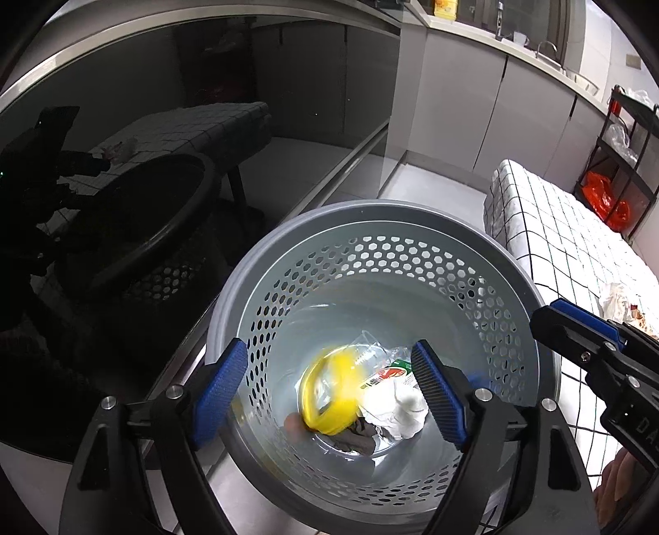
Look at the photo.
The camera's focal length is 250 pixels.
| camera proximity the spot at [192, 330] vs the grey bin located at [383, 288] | the spot at [192, 330] |
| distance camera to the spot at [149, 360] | 0.175 m |
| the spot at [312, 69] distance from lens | 0.220 m |
